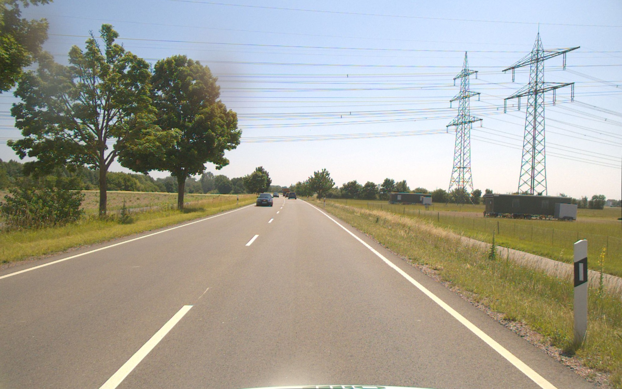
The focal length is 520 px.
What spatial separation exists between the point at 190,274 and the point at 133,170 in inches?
1342

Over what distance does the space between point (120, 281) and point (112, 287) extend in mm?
676

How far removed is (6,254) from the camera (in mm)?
11818

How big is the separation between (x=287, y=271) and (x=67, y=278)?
392 cm

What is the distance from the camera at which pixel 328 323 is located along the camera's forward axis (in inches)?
242

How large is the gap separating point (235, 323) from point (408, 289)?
344 centimetres

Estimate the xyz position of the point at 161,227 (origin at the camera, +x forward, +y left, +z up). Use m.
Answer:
(21.81, 6.45, -1.42)

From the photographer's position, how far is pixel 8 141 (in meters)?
24.1

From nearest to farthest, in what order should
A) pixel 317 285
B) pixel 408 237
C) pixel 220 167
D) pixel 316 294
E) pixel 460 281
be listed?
pixel 316 294, pixel 317 285, pixel 460 281, pixel 408 237, pixel 220 167

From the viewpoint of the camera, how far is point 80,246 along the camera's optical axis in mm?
14291

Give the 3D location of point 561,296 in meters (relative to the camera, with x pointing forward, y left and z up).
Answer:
(8.81, -4.14, -1.69)

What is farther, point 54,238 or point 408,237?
point 408,237

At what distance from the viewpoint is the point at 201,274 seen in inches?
381

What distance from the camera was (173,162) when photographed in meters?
38.7

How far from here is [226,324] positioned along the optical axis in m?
6.21

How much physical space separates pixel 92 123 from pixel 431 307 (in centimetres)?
1947

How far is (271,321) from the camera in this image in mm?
6278

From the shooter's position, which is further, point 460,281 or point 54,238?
point 54,238

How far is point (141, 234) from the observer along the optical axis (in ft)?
58.1

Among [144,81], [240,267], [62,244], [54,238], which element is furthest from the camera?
[144,81]

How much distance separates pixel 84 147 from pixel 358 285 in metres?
17.7

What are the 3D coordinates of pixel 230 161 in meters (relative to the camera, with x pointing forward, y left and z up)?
(41.92, 6.89, 2.24)

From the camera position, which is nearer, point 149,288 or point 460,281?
point 149,288
